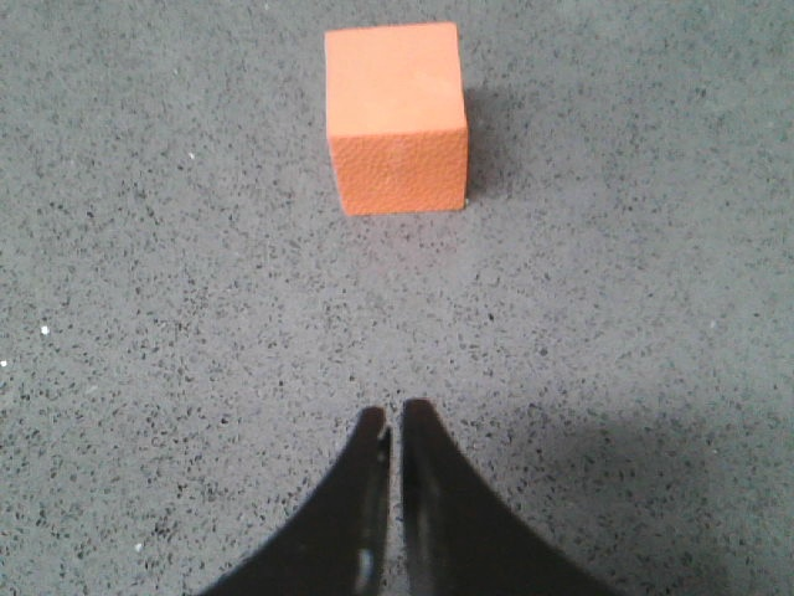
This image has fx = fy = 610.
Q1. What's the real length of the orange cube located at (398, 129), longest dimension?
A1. Approximately 8.3 centimetres.

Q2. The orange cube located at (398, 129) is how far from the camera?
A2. It's roughly 24.9 centimetres from the lens.

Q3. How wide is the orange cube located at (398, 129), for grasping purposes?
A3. Probably around 5.6 centimetres.

